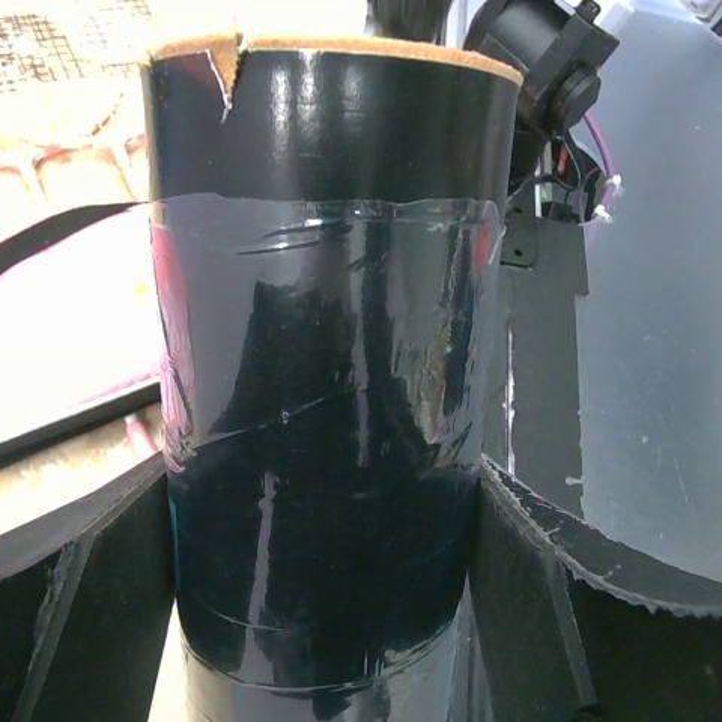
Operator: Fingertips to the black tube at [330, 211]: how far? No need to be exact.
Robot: 3 inches
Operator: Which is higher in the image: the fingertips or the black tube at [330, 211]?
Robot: the black tube at [330, 211]
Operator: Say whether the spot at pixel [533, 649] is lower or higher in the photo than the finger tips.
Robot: lower
